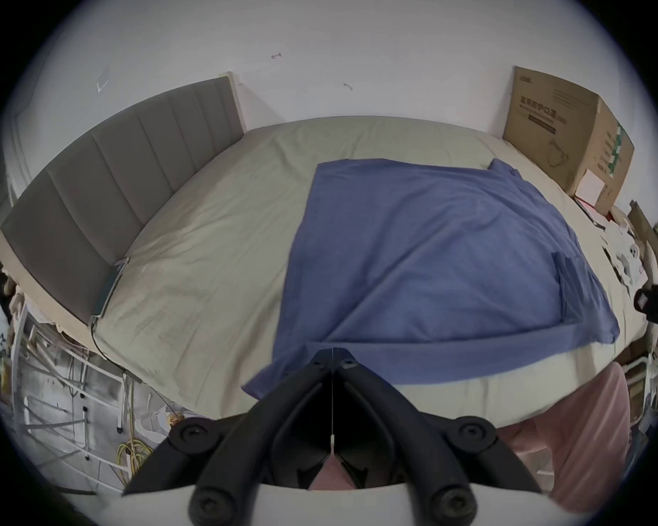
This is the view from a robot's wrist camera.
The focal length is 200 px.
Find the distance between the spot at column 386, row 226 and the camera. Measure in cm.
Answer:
It's roughly 29.9 cm from the lens.
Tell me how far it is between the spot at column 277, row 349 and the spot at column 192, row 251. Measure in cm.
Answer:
Roughly 25.3 cm in a straight line.
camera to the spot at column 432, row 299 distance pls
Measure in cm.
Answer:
Around 21.2 cm.
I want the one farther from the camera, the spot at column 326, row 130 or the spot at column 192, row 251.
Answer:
The spot at column 326, row 130 is further.
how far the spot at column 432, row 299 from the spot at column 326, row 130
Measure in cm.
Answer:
74.1 cm
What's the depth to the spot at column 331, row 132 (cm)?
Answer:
Around 65.7 cm.
